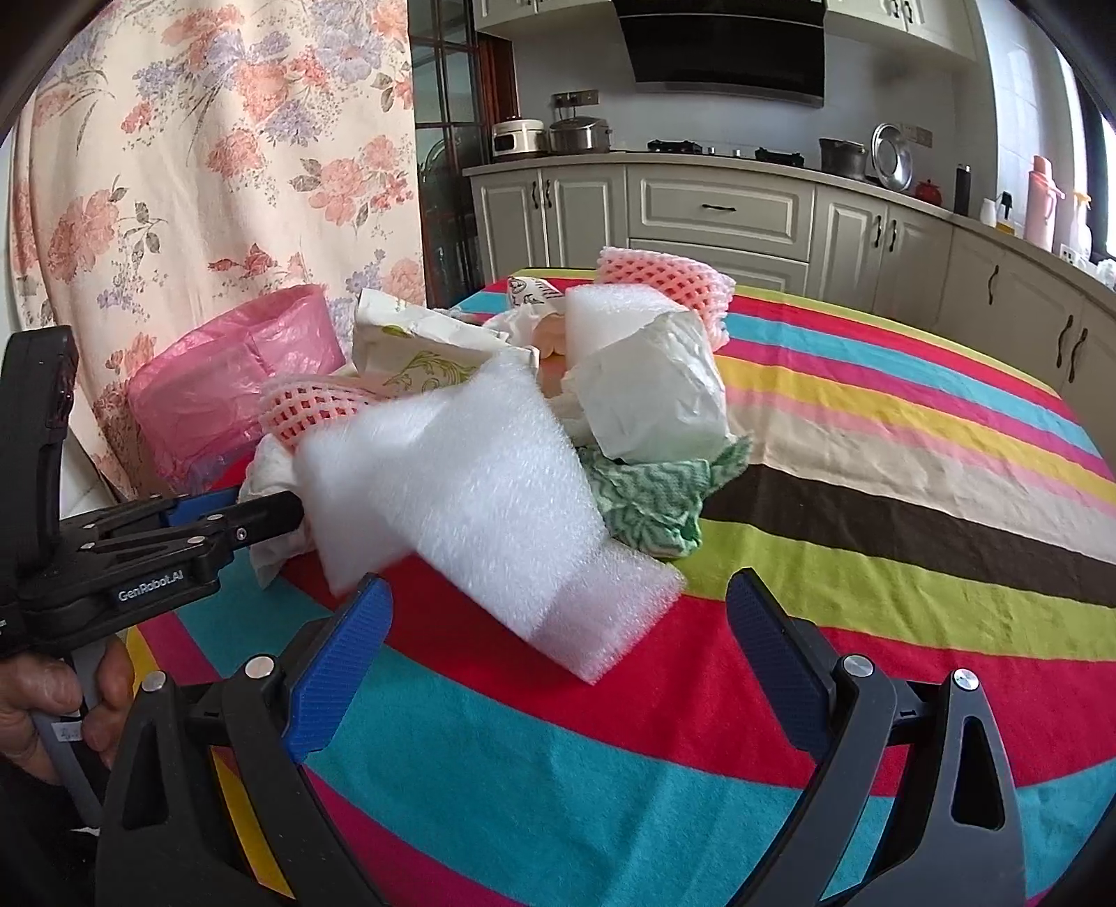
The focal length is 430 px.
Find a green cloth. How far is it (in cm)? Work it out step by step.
Pixel: (649, 505)
Opposite edges: (665, 463), (670, 557)
Size in the image = sqrt((670 - 665)^2 + (557 - 463)^2) = 94 px
Real size: about 3.8 cm
Distance from the camera = focal length * real size / size in the image = 430 * 3.8 / 94 = 17.4 cm
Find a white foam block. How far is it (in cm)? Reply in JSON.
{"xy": [602, 313], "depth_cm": 22.2}
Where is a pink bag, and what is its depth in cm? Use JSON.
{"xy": [195, 398], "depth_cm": 24.6}
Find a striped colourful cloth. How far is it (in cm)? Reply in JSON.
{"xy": [924, 501], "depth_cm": 17.9}
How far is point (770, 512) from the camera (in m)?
0.190
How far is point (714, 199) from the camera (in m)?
1.343
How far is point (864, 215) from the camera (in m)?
1.084
